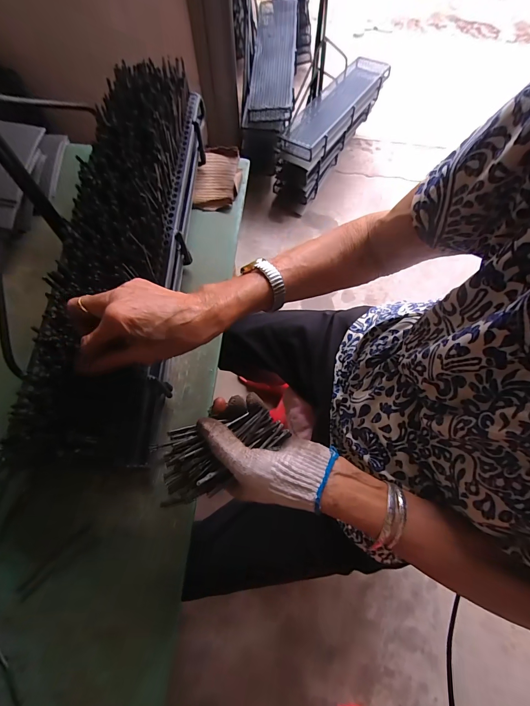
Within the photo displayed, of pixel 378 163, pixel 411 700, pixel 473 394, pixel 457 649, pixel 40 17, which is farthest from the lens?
pixel 378 163

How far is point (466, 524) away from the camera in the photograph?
0.875ft

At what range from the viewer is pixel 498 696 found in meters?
0.728

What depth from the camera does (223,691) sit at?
0.696 m

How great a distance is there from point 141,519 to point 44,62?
1724 millimetres

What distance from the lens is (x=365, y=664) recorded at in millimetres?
743

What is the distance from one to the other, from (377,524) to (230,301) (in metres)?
0.243

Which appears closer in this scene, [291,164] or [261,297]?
[261,297]

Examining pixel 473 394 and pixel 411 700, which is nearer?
pixel 473 394

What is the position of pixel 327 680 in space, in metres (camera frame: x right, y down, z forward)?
(0.159, 0.836, 0.735)

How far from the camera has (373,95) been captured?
134.2 centimetres

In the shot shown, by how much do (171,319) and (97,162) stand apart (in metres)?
0.307

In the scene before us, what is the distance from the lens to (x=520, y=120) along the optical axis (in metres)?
0.203

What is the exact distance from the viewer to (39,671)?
1.057ft

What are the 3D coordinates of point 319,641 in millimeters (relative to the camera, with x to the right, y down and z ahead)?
(147, 771, 779)

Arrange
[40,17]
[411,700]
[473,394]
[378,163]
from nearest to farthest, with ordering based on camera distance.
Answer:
[473,394] < [411,700] < [40,17] < [378,163]

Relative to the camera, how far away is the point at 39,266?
536mm

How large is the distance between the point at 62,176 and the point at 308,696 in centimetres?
127.3

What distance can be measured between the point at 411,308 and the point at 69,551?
1.738 feet

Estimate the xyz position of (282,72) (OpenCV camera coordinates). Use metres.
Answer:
(0.071, -1.038, 1.282)

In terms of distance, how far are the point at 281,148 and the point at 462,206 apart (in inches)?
45.59

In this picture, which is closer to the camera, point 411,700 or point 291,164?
point 411,700

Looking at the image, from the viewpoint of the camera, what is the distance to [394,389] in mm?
354
